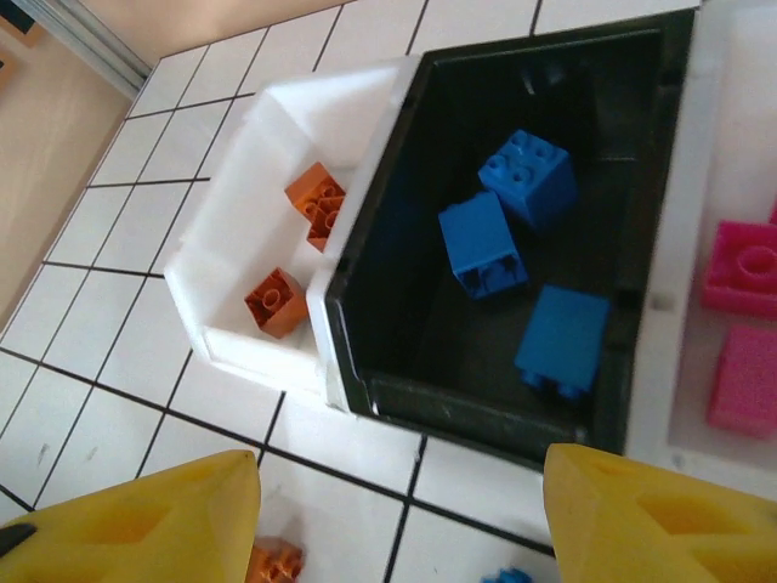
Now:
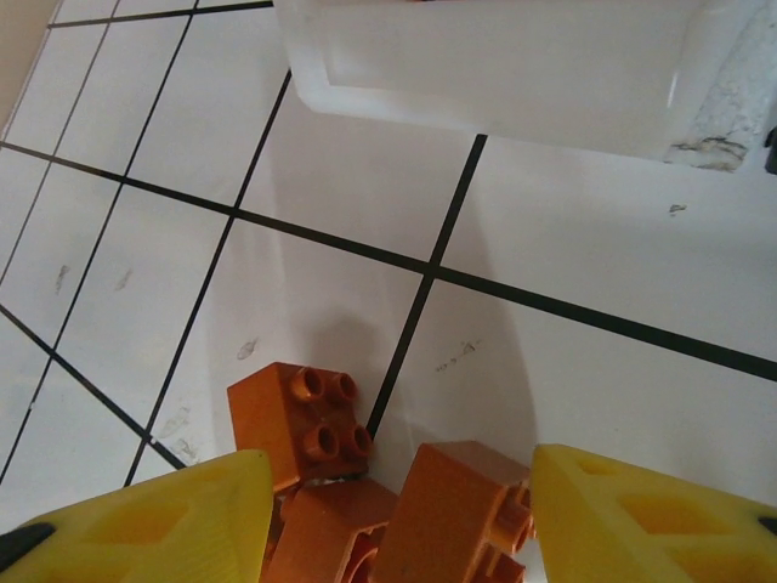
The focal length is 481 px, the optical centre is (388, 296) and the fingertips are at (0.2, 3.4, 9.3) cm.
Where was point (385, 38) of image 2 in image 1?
[232, 348]
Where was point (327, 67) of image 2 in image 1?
[209, 353]
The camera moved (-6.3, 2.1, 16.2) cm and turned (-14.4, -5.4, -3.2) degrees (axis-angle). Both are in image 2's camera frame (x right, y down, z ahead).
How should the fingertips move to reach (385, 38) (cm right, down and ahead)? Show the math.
Same point in image 1: (232, 348)
Lens distortion: small
With the camera's turn undone = (232, 348) rotated by (14.4, 5.4, 3.2) degrees = (281, 219)
Disparity in y = 219 - 38 = 181 px
Pixels from centre = 219 - 296 = -77 px
Depth = (focal length * move down - pixels from centre * move ahead) / disparity = (481 * 2.1 - (-77) * 16.2) / 181 = (1010.1 - (-1247.4)) / 181 = 2257.5 / 181 = 12.5 cm
Right of the camera = (x - centre x) * depth / focal length = (385 - 388) * 12.5 / 481 = -0.1 cm
Down from the camera = (y - centre y) * depth / focal length = (38 - 296) * 12.5 / 481 = -6.7 cm
Offset = (right, down, depth) - fingertips = (-0.1, -6.7, 12.5) - (0.2, 3.4, 9.3) = (-0.3, -10.1, 3.2) cm
Is that point where the fingertips would close? no
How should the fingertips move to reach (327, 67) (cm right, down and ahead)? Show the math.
Same point in image 1: (209, 353)
Lens distortion: small
With the camera's turn undone = (209, 353) rotated by (14.4, 5.4, 3.2) degrees = (259, 223)
Disparity in y = 223 - 67 = 156 px
Pixels from centre = 223 - 296 = -73 px
Depth = (focal length * move down - pixels from centre * move ahead) / disparity = (481 * 2.1 - (-73) * 16.2) / 156 = (1010.1 - (-1182.6)) / 156 = 2192.7 / 156 = 14.1 cm
Right of the camera = (x - centre x) * depth / focal length = (327 - 388) * 14.1 / 481 = -1.8 cm
Down from the camera = (y - centre y) * depth / focal length = (67 - 296) * 14.1 / 481 = -6.7 cm
Offset = (right, down, depth) - fingertips = (-1.8, -6.7, 14.1) - (0.2, 3.4, 9.3) = (-2.0, -10.1, 4.8) cm
Is that point where the fingertips would close? no
